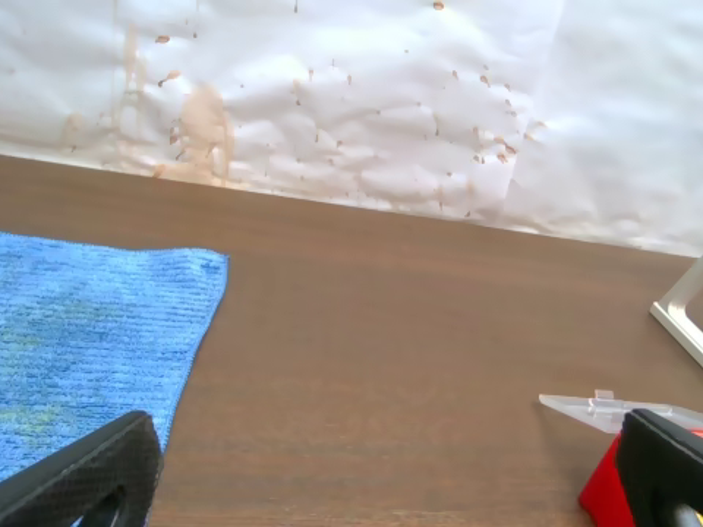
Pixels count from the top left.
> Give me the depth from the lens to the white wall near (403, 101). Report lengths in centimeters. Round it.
57 centimeters
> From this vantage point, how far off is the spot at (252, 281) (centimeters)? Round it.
44 centimeters
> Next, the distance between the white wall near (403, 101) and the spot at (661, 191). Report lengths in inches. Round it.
15 inches
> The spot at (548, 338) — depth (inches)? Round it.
17 inches
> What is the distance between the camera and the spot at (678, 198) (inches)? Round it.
26 inches
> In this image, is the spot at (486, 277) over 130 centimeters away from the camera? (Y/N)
N
